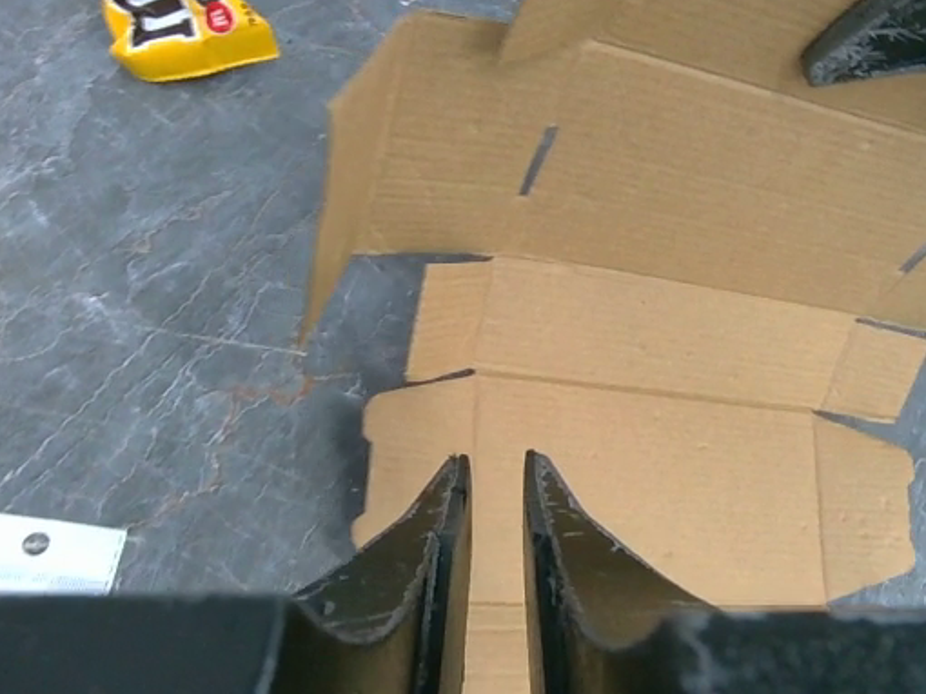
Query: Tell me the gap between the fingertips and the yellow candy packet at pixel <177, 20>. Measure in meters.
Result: Approx. 0.252 m.
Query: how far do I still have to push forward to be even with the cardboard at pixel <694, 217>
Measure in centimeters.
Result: Approx. 14.4 cm.
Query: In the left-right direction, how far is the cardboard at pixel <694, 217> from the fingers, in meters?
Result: Right 0.076 m.
